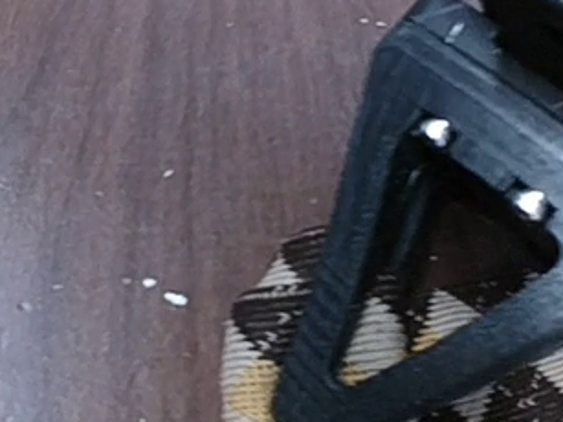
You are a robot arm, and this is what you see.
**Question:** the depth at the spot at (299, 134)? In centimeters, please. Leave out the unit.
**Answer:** 16.7

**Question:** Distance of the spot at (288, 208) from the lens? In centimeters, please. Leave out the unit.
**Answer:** 15.8

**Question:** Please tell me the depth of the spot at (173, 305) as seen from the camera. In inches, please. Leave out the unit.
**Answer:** 5.5

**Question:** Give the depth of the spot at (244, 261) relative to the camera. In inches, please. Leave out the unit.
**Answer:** 5.9

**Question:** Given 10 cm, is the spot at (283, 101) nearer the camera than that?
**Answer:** no

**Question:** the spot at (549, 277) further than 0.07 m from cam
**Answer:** yes

